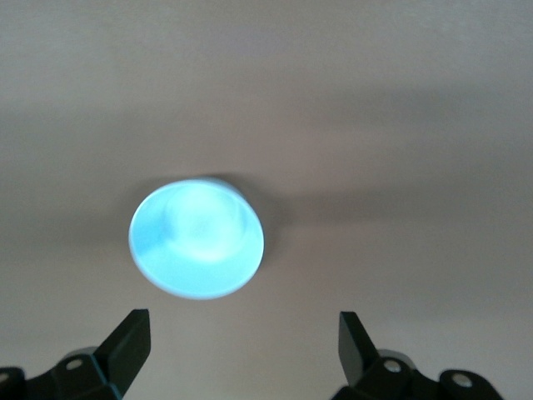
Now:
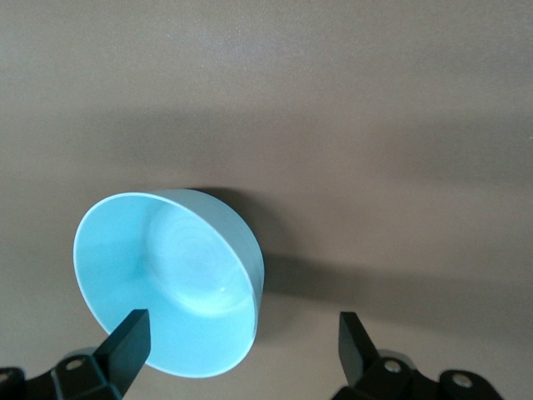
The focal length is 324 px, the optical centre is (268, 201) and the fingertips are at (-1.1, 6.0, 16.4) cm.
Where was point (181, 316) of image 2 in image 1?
[193, 265]
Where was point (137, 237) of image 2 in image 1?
[159, 217]
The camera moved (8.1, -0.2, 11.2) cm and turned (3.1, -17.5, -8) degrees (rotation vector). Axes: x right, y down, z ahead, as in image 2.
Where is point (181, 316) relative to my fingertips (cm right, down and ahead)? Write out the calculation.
In image 1: (193, 265)
Lens distortion: small
With the camera's turn undone = (193, 265) rotated by (-3.1, 17.5, 8) degrees = (283, 277)
Parallax in x = 283 - 181 = 102 px
Pixels from centre = 283 - 268 = 15 px
Depth = (focal length * move right - pixels from centre * move ahead) / parallax = (324 * 8.1 - 15 * 11.2) / 102 = (2624.4 - 168) / 102 = 2456.4 / 102 = 24.1 cm
Right of the camera = (x - centre x) * depth / focal length = (181 - 268) * 24.1 / 324 = -6.5 cm
Down from the camera = (y - centre y) * depth / focal length = (316 - 201) * 24.1 / 324 = 8.6 cm
Offset = (right, down, depth) - fingertips = (-6.5, 8.6, 24.1) - (-1.1, 6.0, 16.4) = (-5.4, 2.6, 7.7) cm
Would closing now pinch that exact spot? no
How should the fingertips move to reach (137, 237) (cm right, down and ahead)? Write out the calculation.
In image 1: (159, 217)
Lens distortion: small
With the camera's turn undone = (159, 217) rotated by (-3.1, 17.5, 8) degrees = (259, 226)
Parallax in x = 259 - 137 = 122 px
Pixels from centre = 259 - 268 = -9 px
Depth = (focal length * move right - pixels from centre * move ahead) / parallax = (324 * 8.1 - (-9) * 11.2) / 122 = (2624.4 - (-100.8)) / 122 = 2725.2 / 122 = 22.3 cm
Right of the camera = (x - centre x) * depth / focal length = (137 - 268) * 22.3 / 324 = -9.0 cm
Down from the camera = (y - centre y) * depth / focal length = (237 - 201) * 22.3 / 324 = 2.5 cm
Offset = (right, down, depth) - fingertips = (-9.0, 2.5, 22.3) - (-1.1, 6.0, 16.4) = (-7.9, -3.5, 5.9) cm
Would closing now pinch that exact spot? no
